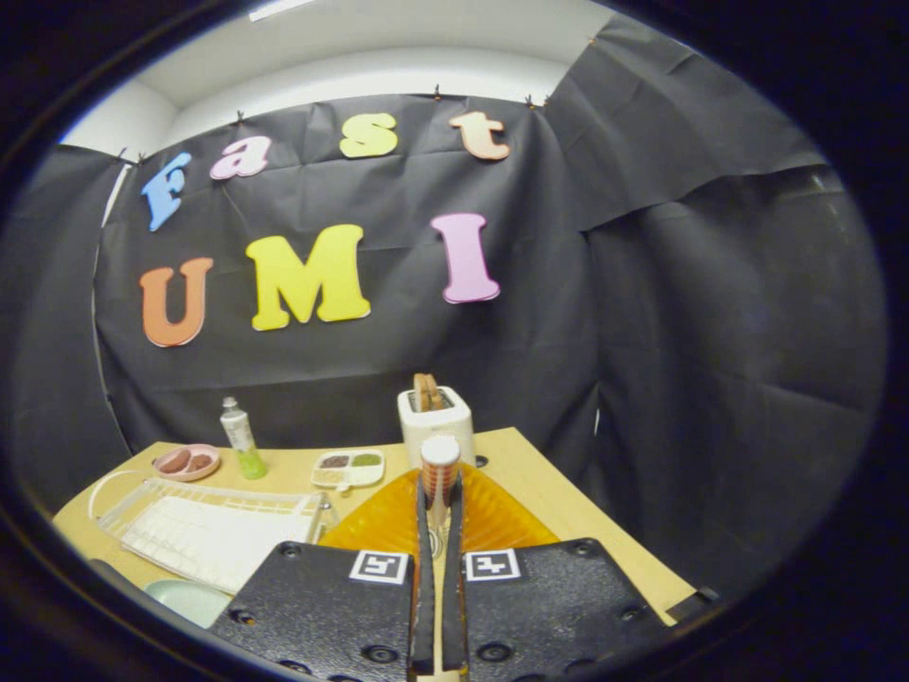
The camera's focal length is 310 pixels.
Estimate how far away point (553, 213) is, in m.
0.861
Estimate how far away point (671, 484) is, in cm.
54.5
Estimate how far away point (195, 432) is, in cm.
71.1
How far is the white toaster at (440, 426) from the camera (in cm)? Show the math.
Real span ≈ 12.5 cm
Edges: (402, 432), (472, 423)
Span in pixels = √((472 − 402)² + (432 − 423)²) = 71 px
Depth = focal length × real span / span in pixels = 310 × 12.5 / 71 = 54.6 cm
